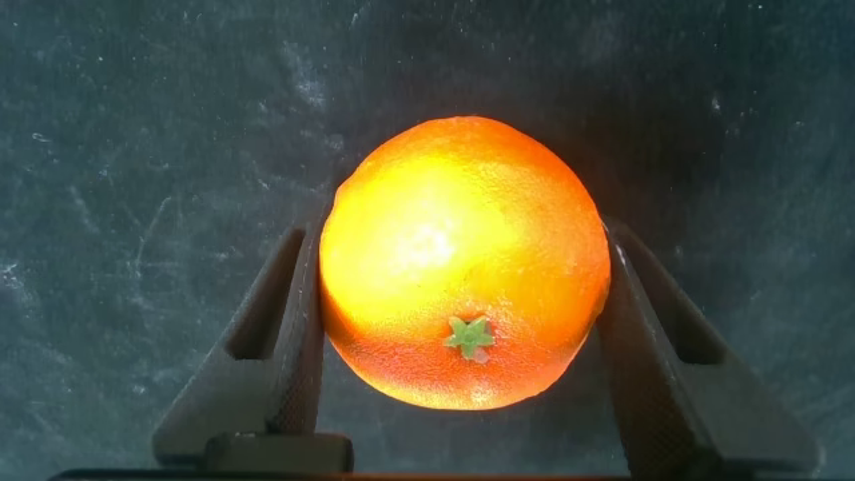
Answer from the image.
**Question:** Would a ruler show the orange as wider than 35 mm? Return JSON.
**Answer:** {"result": true}

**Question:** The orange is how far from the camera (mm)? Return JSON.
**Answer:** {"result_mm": 84}

